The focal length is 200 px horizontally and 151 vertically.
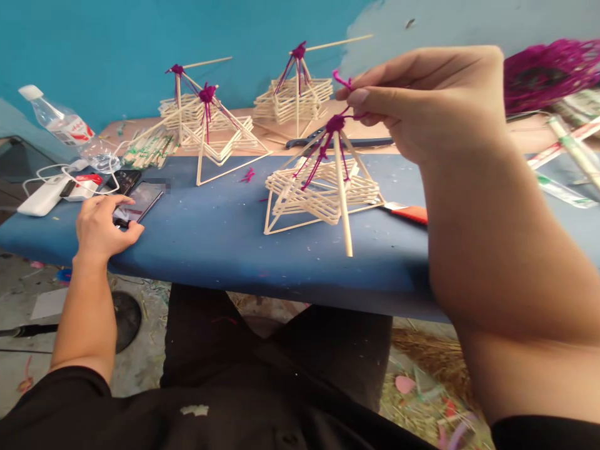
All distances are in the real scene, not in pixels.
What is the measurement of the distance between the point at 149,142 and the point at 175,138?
0.073 m

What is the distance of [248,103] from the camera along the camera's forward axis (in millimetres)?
578

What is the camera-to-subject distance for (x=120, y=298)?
85.3 centimetres

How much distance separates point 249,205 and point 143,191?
0.419 metres

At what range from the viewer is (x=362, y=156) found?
1.551 feet

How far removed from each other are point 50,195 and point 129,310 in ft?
3.223

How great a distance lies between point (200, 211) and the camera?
340 mm

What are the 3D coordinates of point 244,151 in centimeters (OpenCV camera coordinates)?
(-12.5, -23.3, 46.8)

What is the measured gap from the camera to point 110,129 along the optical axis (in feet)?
1.614

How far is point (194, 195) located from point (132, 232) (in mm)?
156

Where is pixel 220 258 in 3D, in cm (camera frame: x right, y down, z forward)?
(-11.8, 7.1, 29.7)

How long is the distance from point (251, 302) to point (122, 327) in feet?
2.298

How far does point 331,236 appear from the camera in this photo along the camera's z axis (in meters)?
0.338

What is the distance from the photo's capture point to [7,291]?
772 mm

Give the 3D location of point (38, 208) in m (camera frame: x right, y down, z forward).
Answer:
(-0.564, -0.050, 0.267)

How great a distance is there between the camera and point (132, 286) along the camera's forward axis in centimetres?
91.8

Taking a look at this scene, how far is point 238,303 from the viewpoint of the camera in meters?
1.002

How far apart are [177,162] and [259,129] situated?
0.800ft
